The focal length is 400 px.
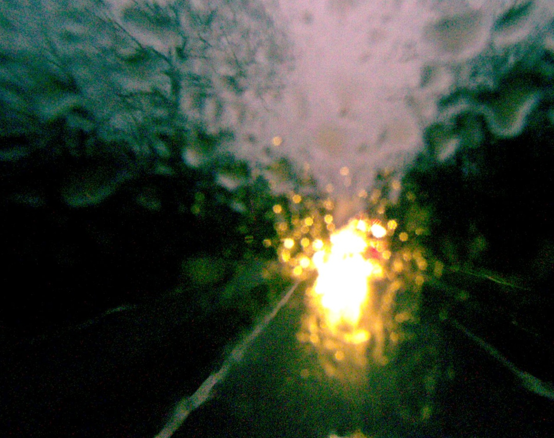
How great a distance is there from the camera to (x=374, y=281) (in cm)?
1391

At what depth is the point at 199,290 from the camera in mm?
14318

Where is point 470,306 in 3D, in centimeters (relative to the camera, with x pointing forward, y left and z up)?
(858, -446, -201)

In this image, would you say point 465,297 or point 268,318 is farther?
point 465,297

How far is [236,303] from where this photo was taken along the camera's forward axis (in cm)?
1086

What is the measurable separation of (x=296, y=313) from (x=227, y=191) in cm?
4273

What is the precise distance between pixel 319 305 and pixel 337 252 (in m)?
18.6

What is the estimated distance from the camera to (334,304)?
9481 mm

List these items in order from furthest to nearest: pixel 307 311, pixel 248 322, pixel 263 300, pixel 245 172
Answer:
pixel 245 172 → pixel 263 300 → pixel 307 311 → pixel 248 322

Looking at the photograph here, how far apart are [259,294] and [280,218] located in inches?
1994

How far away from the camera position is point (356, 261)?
24223 millimetres

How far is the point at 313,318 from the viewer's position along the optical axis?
26.1ft

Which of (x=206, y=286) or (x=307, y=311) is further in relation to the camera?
(x=206, y=286)

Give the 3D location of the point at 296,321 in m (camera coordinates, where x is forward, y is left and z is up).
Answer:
(7.79, -0.38, -2.02)

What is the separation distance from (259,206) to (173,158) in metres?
14.7

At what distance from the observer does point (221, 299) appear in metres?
11.8

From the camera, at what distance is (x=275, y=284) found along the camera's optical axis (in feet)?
47.2

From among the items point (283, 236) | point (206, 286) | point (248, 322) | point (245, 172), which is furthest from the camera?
point (283, 236)

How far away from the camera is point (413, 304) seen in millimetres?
9009

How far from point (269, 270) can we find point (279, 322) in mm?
12528

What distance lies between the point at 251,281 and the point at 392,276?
5.62m

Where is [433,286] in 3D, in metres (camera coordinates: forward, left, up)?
(12.22, -5.03, -2.16)

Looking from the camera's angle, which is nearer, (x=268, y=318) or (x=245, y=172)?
(x=268, y=318)
